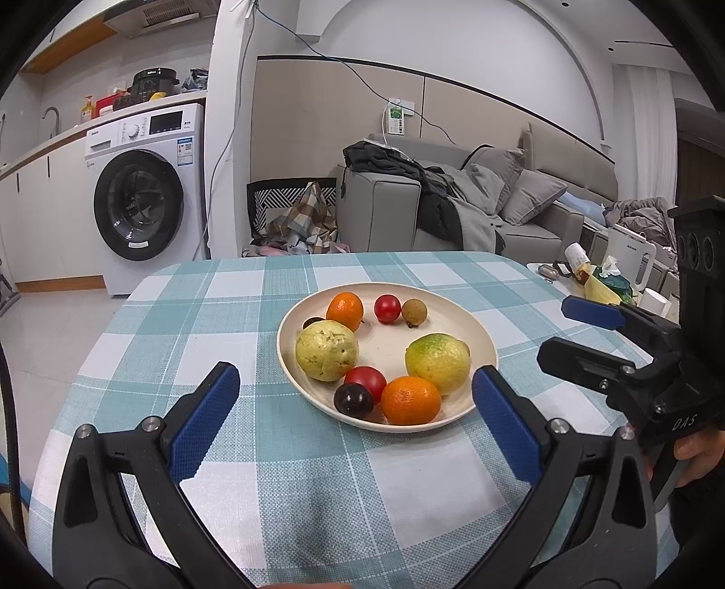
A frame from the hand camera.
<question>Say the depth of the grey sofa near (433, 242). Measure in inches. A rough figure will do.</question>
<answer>I'd say 42 in.</answer>
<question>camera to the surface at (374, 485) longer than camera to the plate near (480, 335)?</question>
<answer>nope</answer>
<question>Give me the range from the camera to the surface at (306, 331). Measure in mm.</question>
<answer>204 mm, roughly.</answer>
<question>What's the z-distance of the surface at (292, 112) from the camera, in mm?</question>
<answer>About 1349 mm.</answer>
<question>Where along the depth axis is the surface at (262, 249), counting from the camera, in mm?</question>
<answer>Estimated at 1344 mm.</answer>
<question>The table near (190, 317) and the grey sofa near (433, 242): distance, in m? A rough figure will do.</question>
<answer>About 0.95 m apart.</answer>
